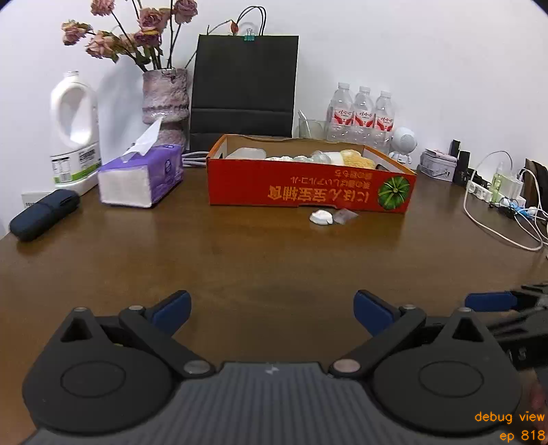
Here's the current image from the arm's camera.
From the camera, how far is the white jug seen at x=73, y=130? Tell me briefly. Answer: 35.1 cm or so.
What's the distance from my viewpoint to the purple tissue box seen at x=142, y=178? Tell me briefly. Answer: 32.2 cm, roughly.
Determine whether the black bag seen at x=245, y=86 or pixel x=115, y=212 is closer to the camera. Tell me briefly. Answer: The closer one is pixel x=115, y=212.
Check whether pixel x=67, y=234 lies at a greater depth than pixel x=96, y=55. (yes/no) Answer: No
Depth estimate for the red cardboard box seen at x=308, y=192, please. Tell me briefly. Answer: Close to 36.4 cm.
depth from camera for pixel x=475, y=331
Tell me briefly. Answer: About 6.4 cm from the camera.
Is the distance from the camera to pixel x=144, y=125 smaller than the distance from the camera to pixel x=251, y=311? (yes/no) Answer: No
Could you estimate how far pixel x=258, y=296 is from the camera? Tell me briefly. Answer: The depth is 21.4 cm.
